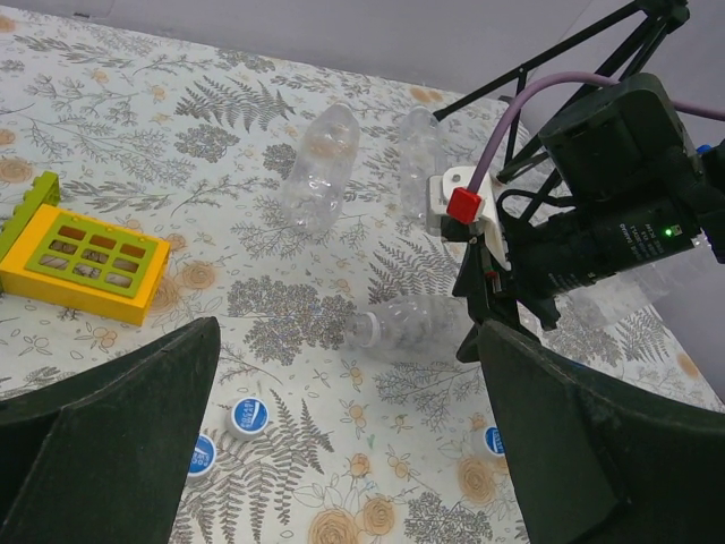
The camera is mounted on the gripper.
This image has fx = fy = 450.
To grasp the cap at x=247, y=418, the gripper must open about 1.1 inches.
